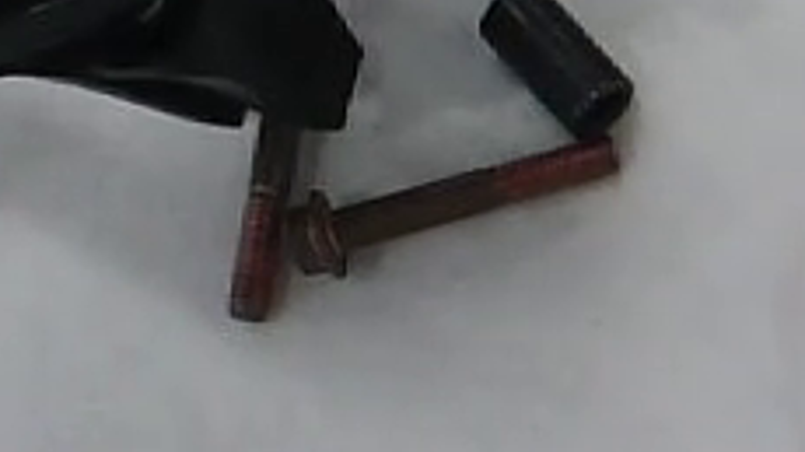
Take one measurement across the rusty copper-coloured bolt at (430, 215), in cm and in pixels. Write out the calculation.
Real size ≈ 6.7 cm
Edge pixels: (291, 242), (590, 184)
Apparent size = √((590 - 291)² + (242 - 184)²) = 305 px
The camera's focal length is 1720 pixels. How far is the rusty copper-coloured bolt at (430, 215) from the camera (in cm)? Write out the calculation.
Distance from the camera = focal length · real size / apparent size = 1720 · 6.7 / 305 = 37.8 cm
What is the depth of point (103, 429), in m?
0.39
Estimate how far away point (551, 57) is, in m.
0.37
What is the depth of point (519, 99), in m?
0.39
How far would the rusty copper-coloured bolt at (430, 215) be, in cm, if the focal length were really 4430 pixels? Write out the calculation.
Distance from the camera = focal length · real size / apparent size = 4430 · 6.7 / 305 = 97.3 cm
